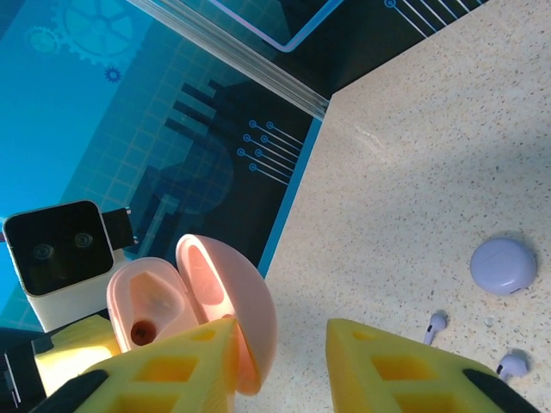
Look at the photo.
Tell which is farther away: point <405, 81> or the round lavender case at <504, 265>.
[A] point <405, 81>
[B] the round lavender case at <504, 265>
[A]
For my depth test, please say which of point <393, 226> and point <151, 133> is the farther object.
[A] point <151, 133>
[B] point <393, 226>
[A]
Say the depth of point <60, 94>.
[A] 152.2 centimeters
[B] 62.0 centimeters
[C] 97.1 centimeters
[B]
